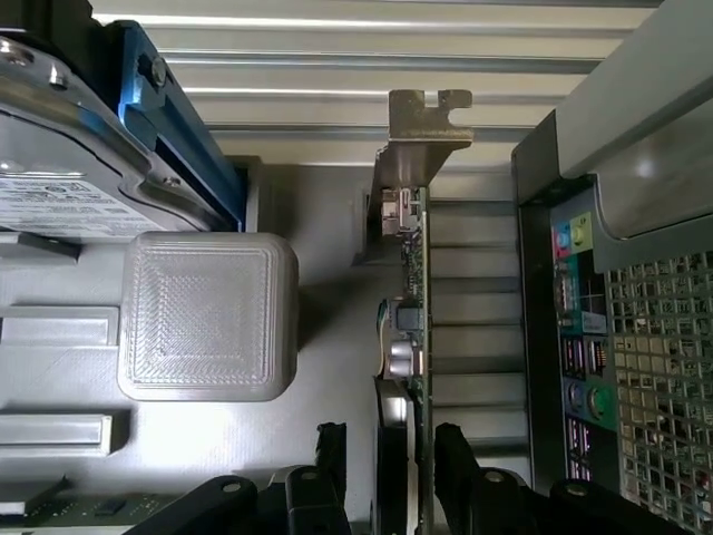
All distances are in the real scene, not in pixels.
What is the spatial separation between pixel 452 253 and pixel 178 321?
6.83 inches

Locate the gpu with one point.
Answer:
(412,292)

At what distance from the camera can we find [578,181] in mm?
174

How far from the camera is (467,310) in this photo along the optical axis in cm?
22.1

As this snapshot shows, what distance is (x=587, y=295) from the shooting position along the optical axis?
7.09 inches

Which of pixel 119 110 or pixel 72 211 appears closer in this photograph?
pixel 119 110

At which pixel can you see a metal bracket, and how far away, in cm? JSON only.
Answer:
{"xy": [429, 126], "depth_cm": 9.8}

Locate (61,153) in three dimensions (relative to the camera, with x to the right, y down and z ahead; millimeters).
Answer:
(-66, -27, 98)

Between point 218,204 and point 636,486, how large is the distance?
17.9 centimetres

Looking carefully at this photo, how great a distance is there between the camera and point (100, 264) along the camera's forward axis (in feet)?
0.687

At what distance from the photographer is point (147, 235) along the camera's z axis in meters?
0.074

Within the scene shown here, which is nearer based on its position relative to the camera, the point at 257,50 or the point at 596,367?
the point at 596,367

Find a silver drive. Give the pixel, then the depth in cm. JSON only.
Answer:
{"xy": [68, 191], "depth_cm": 12.5}

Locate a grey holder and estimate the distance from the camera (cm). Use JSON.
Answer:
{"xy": [211, 317], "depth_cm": 7.1}

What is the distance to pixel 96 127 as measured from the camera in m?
0.089

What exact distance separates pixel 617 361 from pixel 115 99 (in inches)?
6.98

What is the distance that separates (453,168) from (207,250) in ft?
0.596

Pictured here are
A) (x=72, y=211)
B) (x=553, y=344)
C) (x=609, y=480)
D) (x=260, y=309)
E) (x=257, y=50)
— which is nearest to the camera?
(x=260, y=309)

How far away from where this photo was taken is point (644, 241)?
14.6 centimetres

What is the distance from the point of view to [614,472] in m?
0.164

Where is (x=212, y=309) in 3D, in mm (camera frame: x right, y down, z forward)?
(-23, 6, 71)
